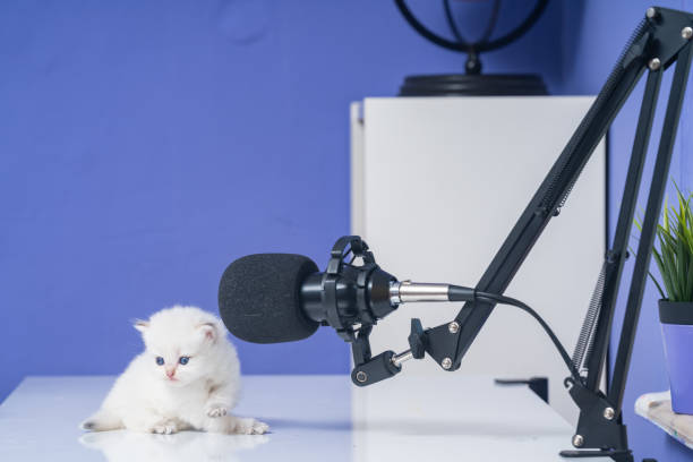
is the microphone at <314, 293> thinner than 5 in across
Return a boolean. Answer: True
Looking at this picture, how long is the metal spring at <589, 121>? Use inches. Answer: Around 6 in.
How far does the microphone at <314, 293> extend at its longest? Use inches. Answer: Around 7 in.
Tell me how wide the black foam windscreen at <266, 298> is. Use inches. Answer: Around 3 in.
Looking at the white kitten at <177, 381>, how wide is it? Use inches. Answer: Around 4 in.
